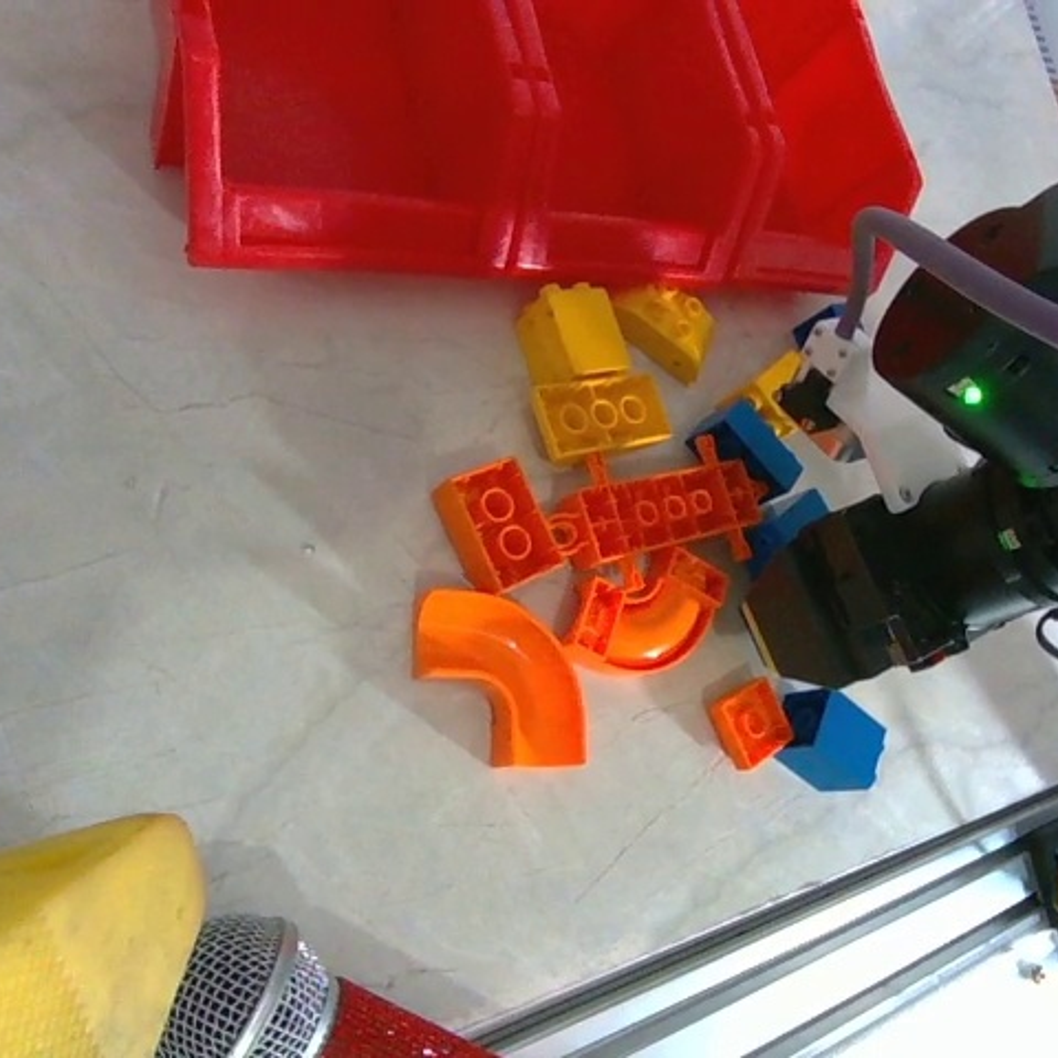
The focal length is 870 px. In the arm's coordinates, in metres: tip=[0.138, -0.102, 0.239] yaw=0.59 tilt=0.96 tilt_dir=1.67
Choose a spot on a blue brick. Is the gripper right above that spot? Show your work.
Blue brick: pixel (838, 739)
Going straight down, the gripper lands at: (225, 853)
Gap right in the picture ≈ 0.245 m
Gap up in the picture ≈ 0.046 m
Picture right, in the arm's axes = (cos(yaw), sin(yaw)) = (cos(0.59), sin(0.59)) = (0.831, 0.556)
Picture up, in the arm's axes = (-sin(yaw), cos(yaw)) = (-0.556, 0.831)
Move = gap right × picture right + gap up × picture up = 0.245 × (0.831, 0.556) + 0.046 × (-0.556, 0.831) = (0.178, 0.174) m
Target = tip + move = (0.138, -0.102) + (0.178, 0.174) = (0.316, 0.072) m
Length of the move = √(0.178² + 0.174²) = 0.249 m
Lined up (within 0.02 m)? 0.249 ≥ 0.02, so no
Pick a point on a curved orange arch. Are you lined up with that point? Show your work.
Curved orange arch: pixel (474, 638)
Going straight down, the gripper lands at: (225, 853)
Gap right in the picture ≈ 0.074 m
Gap up in the picture ≈ 0.075 m
Picture right, in the arm's axes = (cos(yaw), sin(yaw)) = (cos(0.59), sin(0.59)) = (0.831, 0.556)
Picture up, in the arm's axes = (-sin(yaw), cos(yaw)) = (-0.556, 0.831)
Move = gap right × picture right + gap up × picture up = 0.074 × (0.831, 0.556) + 0.075 × (-0.556, 0.831) = (0.020, 0.103) m
Target = tip + move = (0.138, -0.102) + (0.020, 0.103) = (0.158, 0.001) m
Length of the move = √(0.020² + 0.103²) = 0.105 m
Lined up (within 0.02 m)? 0.105 ≥ 0.02, so no
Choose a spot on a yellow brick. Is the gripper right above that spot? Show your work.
Yellow brick: pixel (569, 331)
Going straight down, the gripper lands at: (225, 853)
Gap right in the picture ≈ 0.101 m
Gap up in the picture ≈ 0.205 m
Picture right, in the arm's axes = (cos(yaw), sin(yaw)) = (cos(0.59), sin(0.59)) = (0.831, 0.556)
Picture up, in the arm's axes = (-sin(yaw), cos(yaw)) = (-0.556, 0.831)
Move = gap right × picture right + gap up × picture up = 0.101 × (0.831, 0.556) + 0.205 × (-0.556, 0.831) = (-0.030, 0.227) m
Target = tip + move = (0.138, -0.102) + (-0.030, 0.227) = (0.108, 0.125) m
Length of the move = √((-0.030)² + 0.227²) = 0.229 m
Lined up (within 0.02 m)? 0.229 ≥ 0.02, so no
